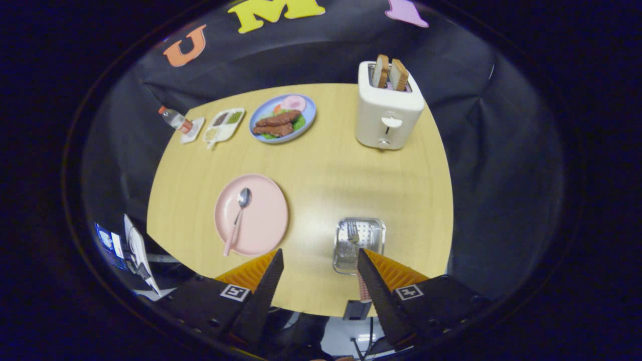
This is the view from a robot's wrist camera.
How far is the spoon at column 237, row 216 from where the picture was taken?
Options: 33.7 centimetres | 23.2 centimetres
33.7 centimetres
How far is the pink plate at column 264, row 221 from where the picture was taken?
Options: 33.3 centimetres | 66.3 centimetres | 16.7 centimetres
33.3 centimetres
How far is the white toaster at column 387, row 113 from where the picture was taken?
Options: 15.3 centimetres | 9.4 centimetres | 5.8 centimetres | 25.0 centimetres
25.0 centimetres
How far is pixel column 249, row 252 from where the picture was taken?
Options: 29.4 centimetres | 62.5 centimetres
29.4 centimetres
